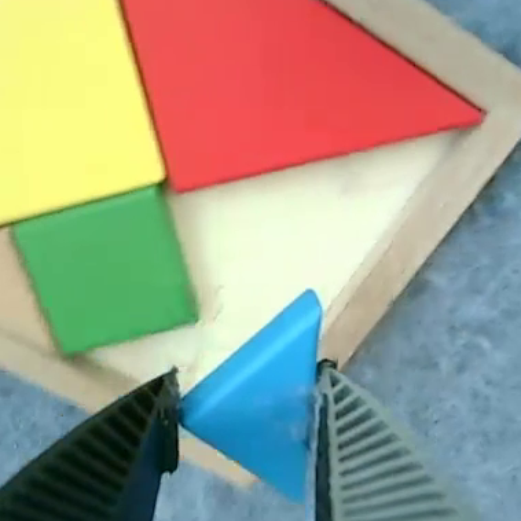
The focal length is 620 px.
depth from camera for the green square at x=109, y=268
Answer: The green square at x=109, y=268 sits about 14.2 centimeters away.
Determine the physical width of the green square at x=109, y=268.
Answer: 3.6 centimeters wide.
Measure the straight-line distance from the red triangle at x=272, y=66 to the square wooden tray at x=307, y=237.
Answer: About 4.0 centimeters apart.
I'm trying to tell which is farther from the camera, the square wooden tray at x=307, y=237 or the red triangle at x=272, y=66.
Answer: That's the square wooden tray.
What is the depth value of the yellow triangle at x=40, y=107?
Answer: About 12.9 centimeters from the camera.
